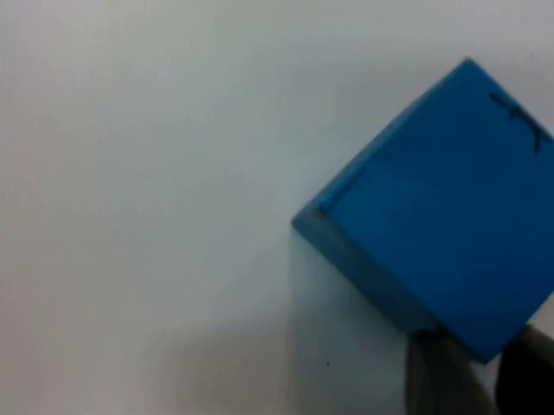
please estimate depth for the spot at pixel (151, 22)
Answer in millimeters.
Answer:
around 158 millimeters
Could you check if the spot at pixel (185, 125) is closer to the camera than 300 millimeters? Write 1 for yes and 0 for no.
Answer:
1
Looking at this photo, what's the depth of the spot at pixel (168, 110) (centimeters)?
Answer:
around 15.7 centimeters
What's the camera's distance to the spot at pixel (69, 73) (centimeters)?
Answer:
around 15.5 centimeters
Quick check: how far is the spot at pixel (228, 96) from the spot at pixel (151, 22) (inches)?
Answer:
around 1.2 inches
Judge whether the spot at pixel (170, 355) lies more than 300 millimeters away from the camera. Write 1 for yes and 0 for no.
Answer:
0
